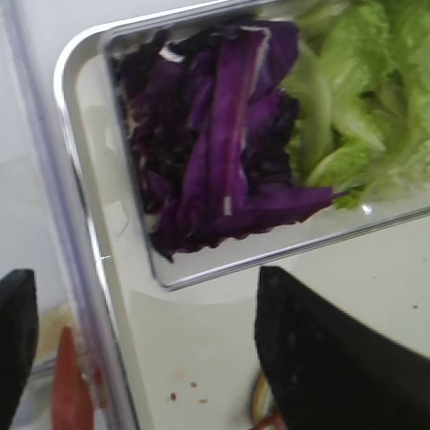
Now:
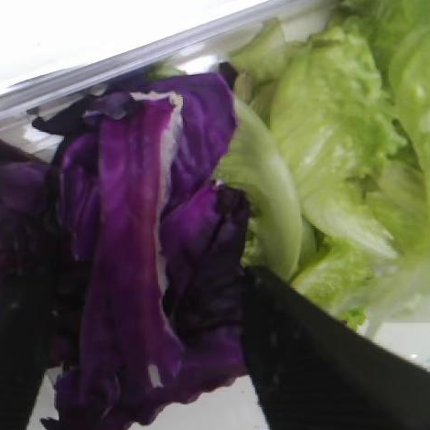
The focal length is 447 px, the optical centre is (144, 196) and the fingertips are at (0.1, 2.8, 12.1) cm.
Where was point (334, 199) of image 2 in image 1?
[351, 109]
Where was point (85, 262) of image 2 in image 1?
[195, 129]
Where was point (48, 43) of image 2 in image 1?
out of view
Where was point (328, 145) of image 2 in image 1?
[353, 70]
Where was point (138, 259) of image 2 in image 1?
[232, 124]
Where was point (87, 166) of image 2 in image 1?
[205, 69]
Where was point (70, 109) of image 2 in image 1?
[200, 34]
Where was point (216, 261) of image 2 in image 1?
[274, 138]
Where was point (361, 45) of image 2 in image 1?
[380, 6]
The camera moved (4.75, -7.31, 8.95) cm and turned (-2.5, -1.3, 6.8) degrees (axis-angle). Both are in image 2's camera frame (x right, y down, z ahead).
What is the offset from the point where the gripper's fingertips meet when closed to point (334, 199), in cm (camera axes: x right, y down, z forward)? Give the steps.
Match in image 1: (351, 109)
Lens distortion: small
Without the rotation = (351, 109) rotated by (2.5, 1.3, -6.8) degrees = (353, 62)
Parallax in y = 62 - 199 = -137 px
Pixels from centre = 62 - 196 = -134 px
Depth = (focal length * move down - pixels from centre * move ahead) / parallax = (447 * (-7.31) - (-134) * 8.95) / (-137) = (-3267.57 - (-1199.3)) / (-137) = -2068.27 / (-137) = 15.1 cm
Right of the camera = (x - centre x) * depth / focal length = (334 - 144) * 15.1 / 447 = 6.4 cm
Down from the camera = (y - centre y) * depth / focal length = (199 - 196) * 15.1 / 447 = 0.1 cm
From the fingertips = (right, down, depth) - fingertips = (6.4, 0.1, 15.1) - (0.1, 2.8, 12.1) = (6.3, -2.7, 3.0) cm
Would closing now pinch that exact spot? no
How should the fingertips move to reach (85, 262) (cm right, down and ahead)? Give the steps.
Match in image 1: (195, 129)
Lens distortion: small
Without the rotation = (195, 129) rotated by (2.5, 1.3, -6.8) degrees = (196, 102)
Parallax in y = 102 - 262 = -160 px
Pixels from centre = 102 - 196 = -94 px
Depth = (focal length * move down - pixels from centre * move ahead) / parallax = (447 * (-7.31) - (-94) * 8.95) / (-160) = (-3267.57 - (-841.3)) / (-160) = -2426.27 / (-160) = 15.2 cm
Right of the camera = (x - centre x) * depth / focal length = (85 - 144) * 15.2 / 447 = -2.0 cm
Down from the camera = (y - centre y) * depth / focal length = (262 - 196) * 15.2 / 447 = 2.2 cm
From the fingertips = (right, down, depth) - fingertips = (-2.0, 2.2, 15.2) - (0.1, 2.8, 12.1) = (-2.1, -0.6, 3.1) cm
Would closing now pinch that exact spot? no
